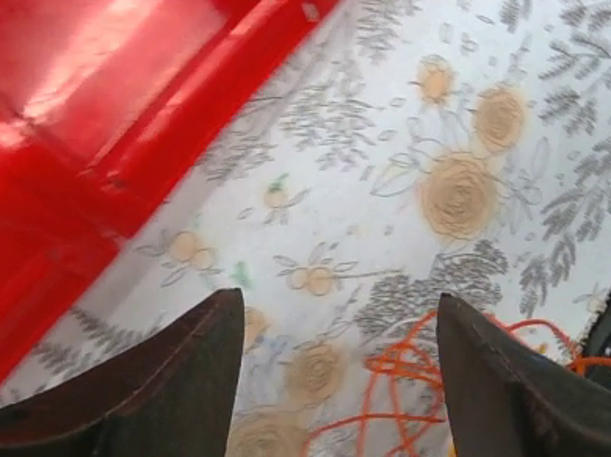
Input: how far to the red tray @ x=69, y=16 from the fingertips
I need it in centimetres.
Output: 15.5
